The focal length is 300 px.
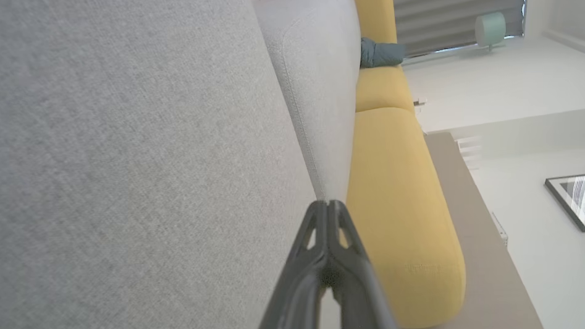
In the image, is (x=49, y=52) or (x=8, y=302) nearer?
(x=8, y=302)

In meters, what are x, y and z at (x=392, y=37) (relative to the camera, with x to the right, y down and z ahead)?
(0.871, -1.107, 2.612)

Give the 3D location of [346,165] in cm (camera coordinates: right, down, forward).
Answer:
(17.1, 0.3, 94.9)

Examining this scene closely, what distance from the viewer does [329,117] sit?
0.755 metres

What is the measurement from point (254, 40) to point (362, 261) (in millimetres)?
337

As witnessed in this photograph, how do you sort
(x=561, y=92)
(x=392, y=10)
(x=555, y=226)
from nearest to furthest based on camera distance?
(x=555, y=226) → (x=561, y=92) → (x=392, y=10)

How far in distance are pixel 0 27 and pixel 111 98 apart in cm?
4.8

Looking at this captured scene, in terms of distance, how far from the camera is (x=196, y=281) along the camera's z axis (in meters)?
0.198

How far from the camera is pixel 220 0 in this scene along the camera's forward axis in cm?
29.4

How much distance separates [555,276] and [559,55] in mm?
2353

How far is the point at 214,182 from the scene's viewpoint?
22.9cm

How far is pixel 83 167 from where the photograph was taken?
145mm

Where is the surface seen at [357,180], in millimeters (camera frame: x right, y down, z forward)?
(246, 59, 1116)

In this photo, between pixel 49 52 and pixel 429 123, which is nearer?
pixel 49 52

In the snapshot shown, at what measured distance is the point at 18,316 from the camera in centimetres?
11.5

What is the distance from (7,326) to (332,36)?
3.432ft

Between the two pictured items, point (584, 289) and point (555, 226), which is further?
point (555, 226)

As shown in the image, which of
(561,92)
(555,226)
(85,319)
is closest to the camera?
(85,319)

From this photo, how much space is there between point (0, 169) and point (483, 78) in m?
3.009

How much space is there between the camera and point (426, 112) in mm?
2201

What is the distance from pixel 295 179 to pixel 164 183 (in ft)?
0.742

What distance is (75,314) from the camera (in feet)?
0.434

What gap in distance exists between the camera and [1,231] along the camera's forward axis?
115 millimetres
